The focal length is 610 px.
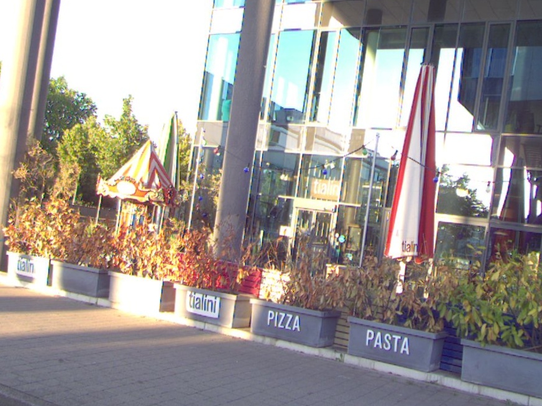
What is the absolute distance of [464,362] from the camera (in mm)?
6621

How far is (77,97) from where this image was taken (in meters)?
79.3

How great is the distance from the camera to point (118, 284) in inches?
343

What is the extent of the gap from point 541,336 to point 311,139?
11.7 meters

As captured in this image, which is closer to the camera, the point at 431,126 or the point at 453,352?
the point at 453,352

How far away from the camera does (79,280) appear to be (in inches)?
361

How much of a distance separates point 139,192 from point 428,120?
5.36 metres

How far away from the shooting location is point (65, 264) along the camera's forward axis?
9308mm

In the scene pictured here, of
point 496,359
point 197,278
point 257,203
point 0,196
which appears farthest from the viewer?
point 257,203

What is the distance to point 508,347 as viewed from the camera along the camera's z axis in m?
6.32

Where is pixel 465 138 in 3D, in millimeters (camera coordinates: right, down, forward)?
(4826, -1543, 15128)

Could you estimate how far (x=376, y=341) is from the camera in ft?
21.6

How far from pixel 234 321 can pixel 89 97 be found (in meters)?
76.1

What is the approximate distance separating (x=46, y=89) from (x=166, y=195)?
460 centimetres

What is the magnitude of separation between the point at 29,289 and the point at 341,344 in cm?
528

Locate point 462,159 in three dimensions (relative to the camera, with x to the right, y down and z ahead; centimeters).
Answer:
(475, -102, 1511)

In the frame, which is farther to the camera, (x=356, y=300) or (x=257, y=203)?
(x=257, y=203)

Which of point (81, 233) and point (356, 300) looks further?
point (81, 233)

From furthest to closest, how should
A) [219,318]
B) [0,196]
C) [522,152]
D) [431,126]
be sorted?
[522,152]
[0,196]
[431,126]
[219,318]

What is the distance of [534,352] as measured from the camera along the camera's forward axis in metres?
6.17

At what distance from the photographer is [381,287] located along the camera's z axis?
7000mm

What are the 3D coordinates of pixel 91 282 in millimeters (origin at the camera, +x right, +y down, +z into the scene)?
(-2622, 1134, 9026)

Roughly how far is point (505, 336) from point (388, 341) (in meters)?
1.21
